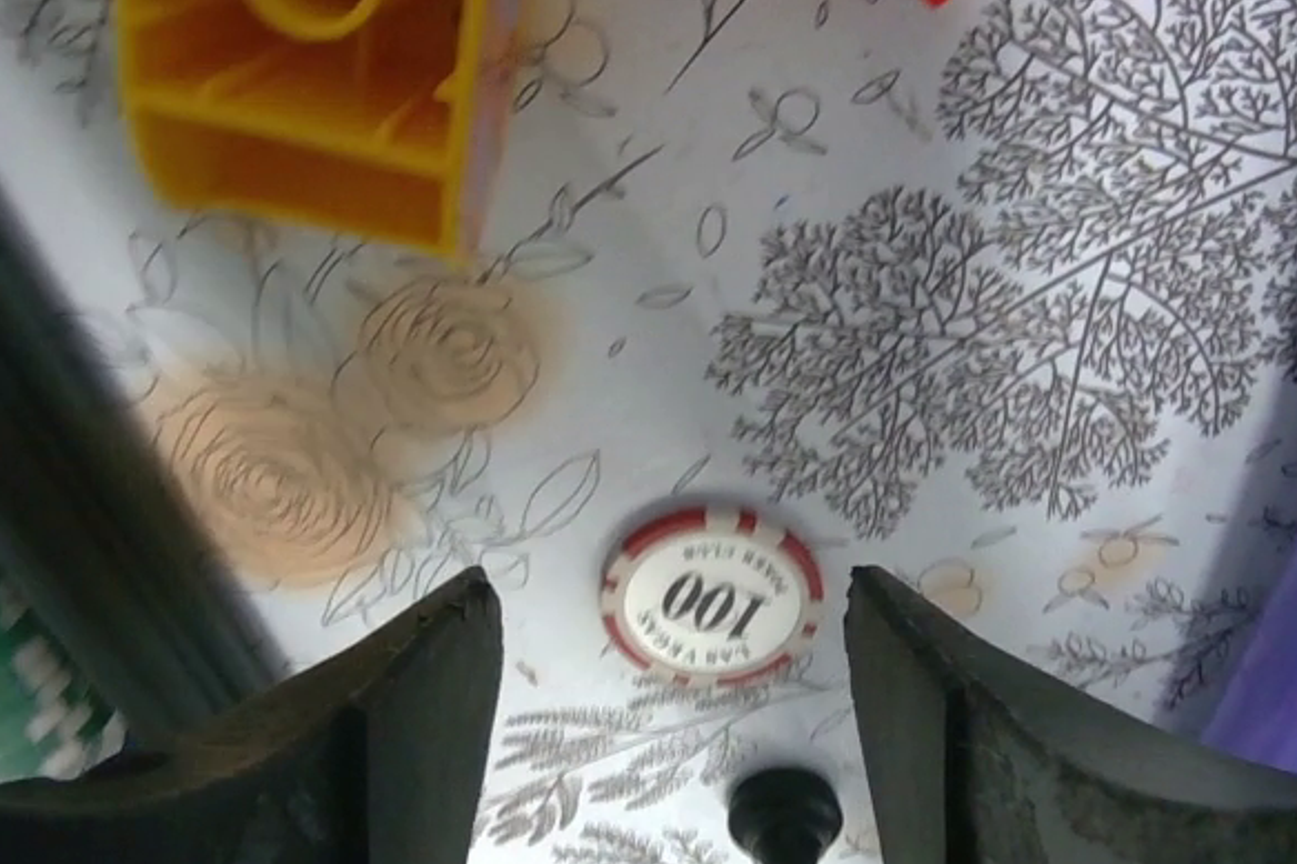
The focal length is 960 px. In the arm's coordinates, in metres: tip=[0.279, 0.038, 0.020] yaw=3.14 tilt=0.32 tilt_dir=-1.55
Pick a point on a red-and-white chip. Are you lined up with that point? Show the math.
Red-and-white chip: at (711, 578)
Spot straight below the gripper: (674, 516)
Error right in the image ~ 0.006 m
Error up in the image ~ -0.014 m
Image right, in the arm's axes = (cos(yaw), sin(yaw)) = (cos(3.14), sin(3.14)) = (-1.000, 0.002)
Image up, in the arm's axes = (-sin(yaw), cos(yaw)) = (-0.002, -1.000)
Move = error right * image right + error up * image up = 0.006 * (-1.000, 0.002) + (-0.014) * (-0.002, -1.000) = (-0.006, 0.014) m
New position = tip + move = (0.279, 0.038) + (-0.006, 0.014) = (0.273, 0.052) m
Distance to move = sqrt((-0.006)**2 + 0.014**2) = 0.015 m
Lined up (within 0.02 m)? 0.015 < 0.02, so yes
